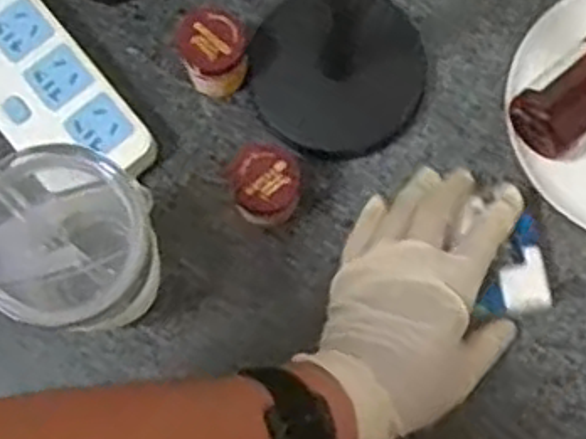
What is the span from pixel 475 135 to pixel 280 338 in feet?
0.59

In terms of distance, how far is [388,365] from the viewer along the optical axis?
505 mm

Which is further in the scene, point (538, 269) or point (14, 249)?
point (538, 269)

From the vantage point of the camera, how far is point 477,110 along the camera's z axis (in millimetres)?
616

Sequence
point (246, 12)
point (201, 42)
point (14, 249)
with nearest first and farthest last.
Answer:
point (14, 249), point (201, 42), point (246, 12)

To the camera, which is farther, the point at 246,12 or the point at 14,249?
the point at 246,12

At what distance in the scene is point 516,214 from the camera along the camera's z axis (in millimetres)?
559

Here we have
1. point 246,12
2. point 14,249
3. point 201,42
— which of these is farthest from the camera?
point 246,12

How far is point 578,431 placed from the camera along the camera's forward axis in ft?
1.88

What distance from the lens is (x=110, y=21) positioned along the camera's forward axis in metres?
0.63

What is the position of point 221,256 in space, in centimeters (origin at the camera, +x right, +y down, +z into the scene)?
(-4.4, 2.2, 58.3)

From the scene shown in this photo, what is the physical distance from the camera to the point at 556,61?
0.59 metres

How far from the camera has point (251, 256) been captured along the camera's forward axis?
58.5cm

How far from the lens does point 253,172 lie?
0.54m

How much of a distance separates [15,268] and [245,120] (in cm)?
21.4

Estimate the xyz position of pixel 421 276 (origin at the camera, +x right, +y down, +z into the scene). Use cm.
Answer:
(6.9, 3.1, 52.3)

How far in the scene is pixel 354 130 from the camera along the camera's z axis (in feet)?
1.95

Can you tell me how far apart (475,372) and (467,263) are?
6.3cm

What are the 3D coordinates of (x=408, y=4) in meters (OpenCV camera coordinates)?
(0.074, -0.139, 0.618)

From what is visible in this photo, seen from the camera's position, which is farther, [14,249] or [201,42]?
[201,42]

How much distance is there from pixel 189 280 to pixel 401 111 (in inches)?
6.63

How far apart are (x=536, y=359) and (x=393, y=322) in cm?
11.6

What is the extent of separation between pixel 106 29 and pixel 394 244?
24.6 cm
